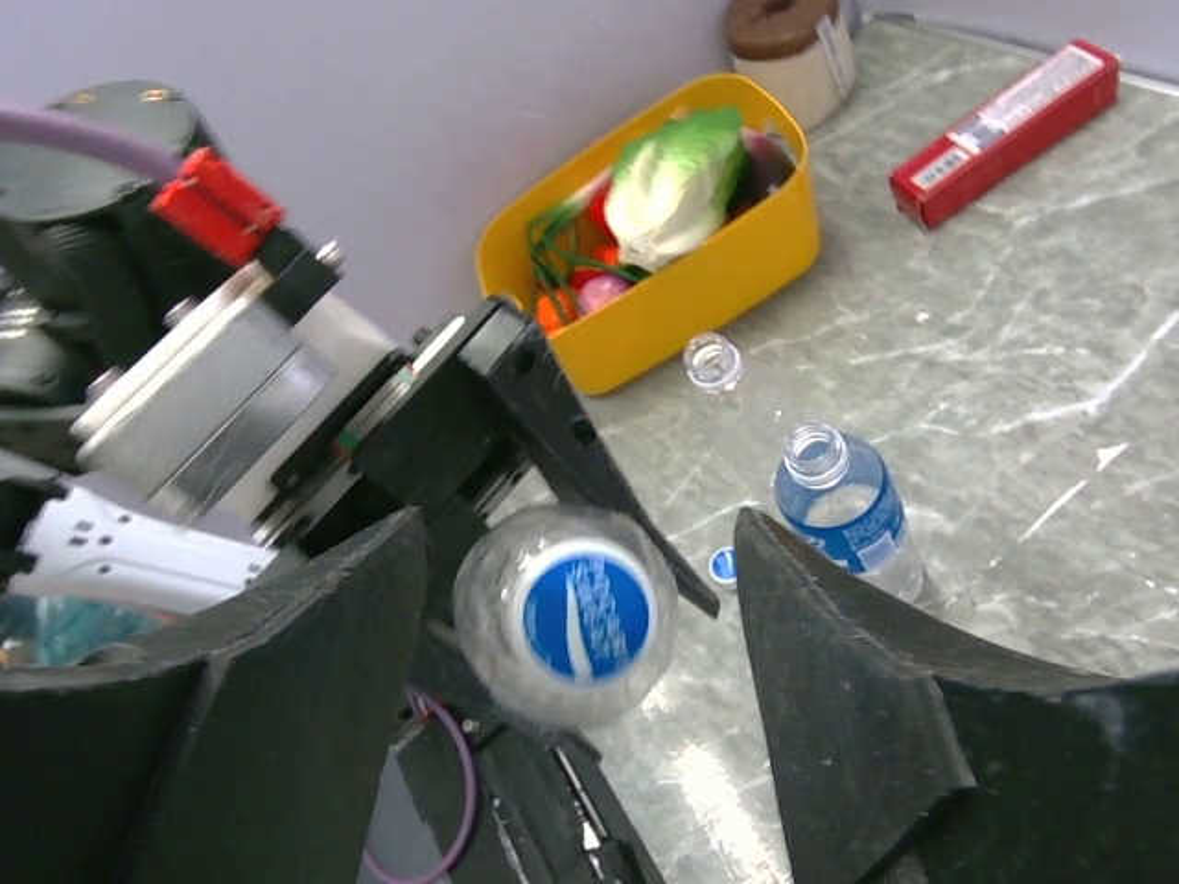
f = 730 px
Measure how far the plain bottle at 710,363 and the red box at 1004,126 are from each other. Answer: Around 0.395 metres, point to point.
